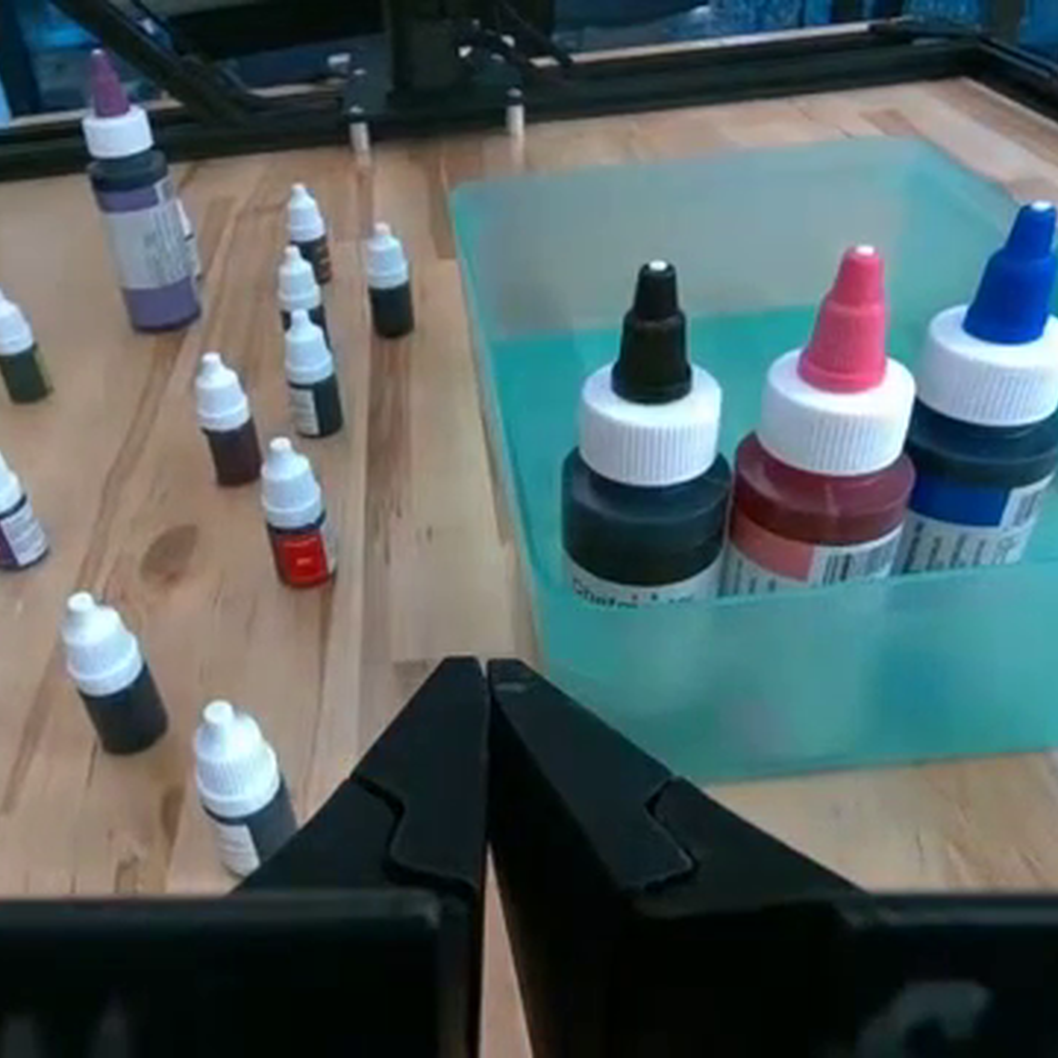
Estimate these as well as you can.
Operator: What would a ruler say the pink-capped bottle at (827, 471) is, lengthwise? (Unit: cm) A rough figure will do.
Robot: 6 cm.
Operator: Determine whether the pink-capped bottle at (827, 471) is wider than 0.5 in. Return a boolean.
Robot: True
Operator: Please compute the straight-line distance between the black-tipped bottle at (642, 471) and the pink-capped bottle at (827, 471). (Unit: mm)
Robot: 34 mm.
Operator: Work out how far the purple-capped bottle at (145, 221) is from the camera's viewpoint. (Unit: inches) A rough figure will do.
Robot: 17 in.
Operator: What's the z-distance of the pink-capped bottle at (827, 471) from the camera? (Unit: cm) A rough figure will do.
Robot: 18 cm.
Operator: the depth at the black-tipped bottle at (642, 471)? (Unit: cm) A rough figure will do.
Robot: 19 cm.
